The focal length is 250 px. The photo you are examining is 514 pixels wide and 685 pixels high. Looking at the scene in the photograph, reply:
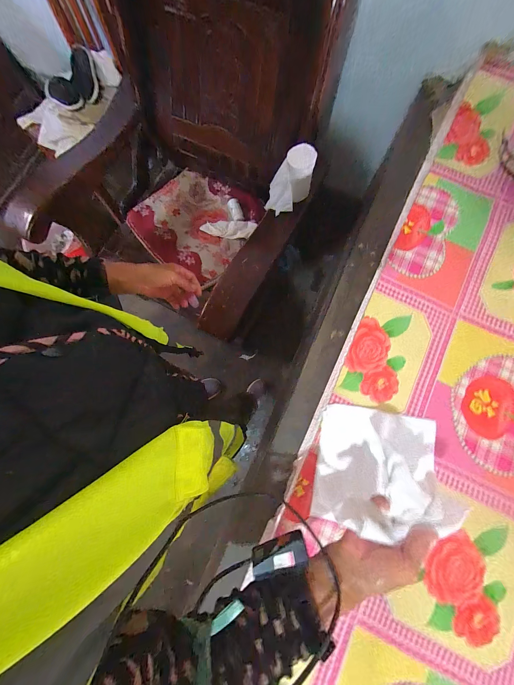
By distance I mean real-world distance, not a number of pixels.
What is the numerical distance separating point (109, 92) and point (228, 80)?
709 mm

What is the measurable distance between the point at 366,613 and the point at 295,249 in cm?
85.5

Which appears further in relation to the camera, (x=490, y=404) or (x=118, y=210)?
(x=118, y=210)

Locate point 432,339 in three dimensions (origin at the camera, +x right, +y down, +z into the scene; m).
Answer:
(0.382, -0.006, 0.534)

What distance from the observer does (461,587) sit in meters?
0.452

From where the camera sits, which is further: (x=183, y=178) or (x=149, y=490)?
(x=183, y=178)

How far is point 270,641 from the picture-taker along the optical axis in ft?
0.831

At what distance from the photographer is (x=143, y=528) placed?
18.7 centimetres

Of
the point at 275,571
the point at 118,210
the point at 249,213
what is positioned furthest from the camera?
the point at 118,210

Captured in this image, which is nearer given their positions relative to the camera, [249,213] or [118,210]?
[249,213]

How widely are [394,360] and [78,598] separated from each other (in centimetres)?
56.5

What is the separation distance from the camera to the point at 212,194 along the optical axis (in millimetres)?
1050

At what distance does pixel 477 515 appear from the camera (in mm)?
466

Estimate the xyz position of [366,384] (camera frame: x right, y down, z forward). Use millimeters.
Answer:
(232, 89, 521)

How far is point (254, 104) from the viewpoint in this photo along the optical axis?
72.5 cm

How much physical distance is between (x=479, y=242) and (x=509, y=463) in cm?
47.1

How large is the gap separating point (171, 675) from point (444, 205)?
87.3 cm

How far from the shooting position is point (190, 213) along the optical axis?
3.529ft

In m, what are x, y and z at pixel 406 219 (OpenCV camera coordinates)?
(0.353, -0.292, 0.581)

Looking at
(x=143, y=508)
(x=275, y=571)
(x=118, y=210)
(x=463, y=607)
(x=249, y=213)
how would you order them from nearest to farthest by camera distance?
(x=143, y=508) → (x=275, y=571) → (x=463, y=607) → (x=249, y=213) → (x=118, y=210)

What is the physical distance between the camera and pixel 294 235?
78.2 cm

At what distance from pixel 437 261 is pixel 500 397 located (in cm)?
31.7

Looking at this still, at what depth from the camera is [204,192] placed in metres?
1.052
